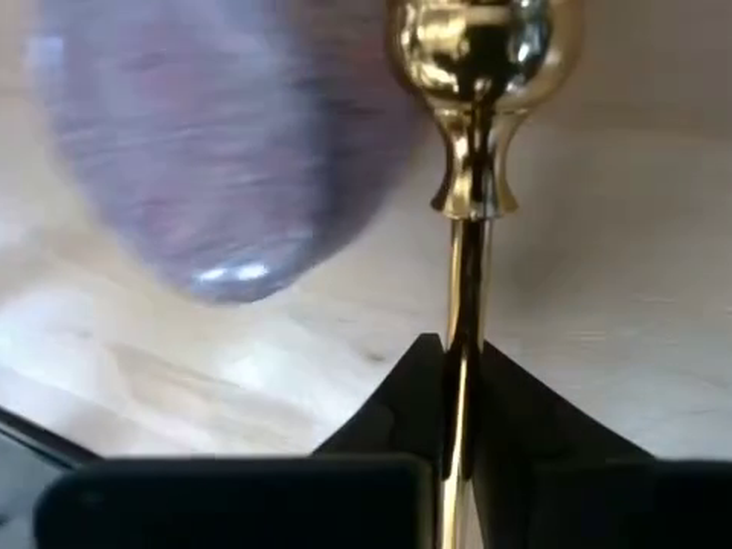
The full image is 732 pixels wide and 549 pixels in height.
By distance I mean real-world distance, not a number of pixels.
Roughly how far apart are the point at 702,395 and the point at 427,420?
0.210 ft

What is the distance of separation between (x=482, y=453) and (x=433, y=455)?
25 millimetres

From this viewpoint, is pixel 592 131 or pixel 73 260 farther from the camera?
pixel 73 260

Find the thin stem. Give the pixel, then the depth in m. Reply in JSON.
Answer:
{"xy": [459, 290], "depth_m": 0.081}

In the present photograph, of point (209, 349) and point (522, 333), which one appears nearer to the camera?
point (522, 333)

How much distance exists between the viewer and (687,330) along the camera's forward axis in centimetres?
8.9

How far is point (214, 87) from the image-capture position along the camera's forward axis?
0.069 metres

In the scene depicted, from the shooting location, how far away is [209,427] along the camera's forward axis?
0.660 ft

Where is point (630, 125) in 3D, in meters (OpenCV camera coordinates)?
(0.045, -0.025, 0.079)

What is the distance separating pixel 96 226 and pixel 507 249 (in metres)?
0.144

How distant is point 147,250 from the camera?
0.288 feet

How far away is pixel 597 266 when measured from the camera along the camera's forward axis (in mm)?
93

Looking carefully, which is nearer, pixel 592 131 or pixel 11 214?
pixel 592 131

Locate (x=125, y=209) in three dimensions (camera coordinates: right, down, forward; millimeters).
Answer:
(-39, -11, 85)

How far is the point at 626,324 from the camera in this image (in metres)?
0.095

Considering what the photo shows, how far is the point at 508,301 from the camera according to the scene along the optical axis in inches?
4.18

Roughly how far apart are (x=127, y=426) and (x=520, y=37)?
246mm

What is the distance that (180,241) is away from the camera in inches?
3.29
